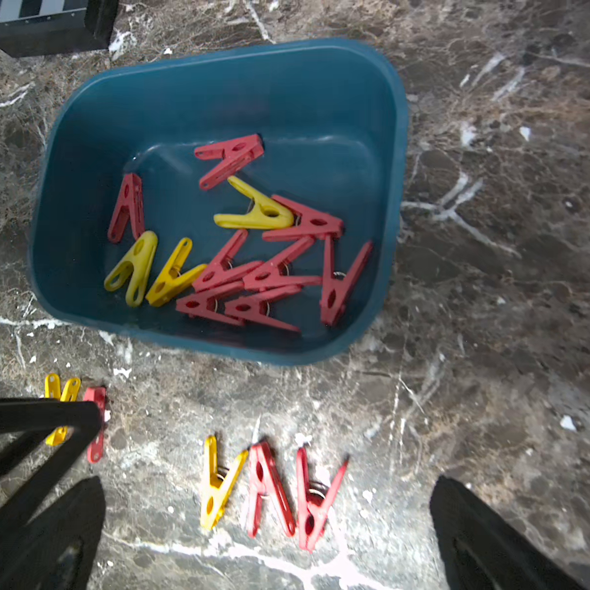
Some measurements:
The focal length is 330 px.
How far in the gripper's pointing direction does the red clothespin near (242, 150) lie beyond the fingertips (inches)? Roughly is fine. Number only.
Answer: 8
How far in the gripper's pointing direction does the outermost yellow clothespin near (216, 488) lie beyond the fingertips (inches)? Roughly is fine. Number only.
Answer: 4
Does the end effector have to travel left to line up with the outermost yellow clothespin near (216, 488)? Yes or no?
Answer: yes
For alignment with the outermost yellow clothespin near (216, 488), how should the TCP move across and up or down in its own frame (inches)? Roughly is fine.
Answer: 1 to the left, 5 down
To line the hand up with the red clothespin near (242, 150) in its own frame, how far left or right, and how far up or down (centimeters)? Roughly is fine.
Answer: 2 to the left, 7 up
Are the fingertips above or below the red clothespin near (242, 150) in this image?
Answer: below
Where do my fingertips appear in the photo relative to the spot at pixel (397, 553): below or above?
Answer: above
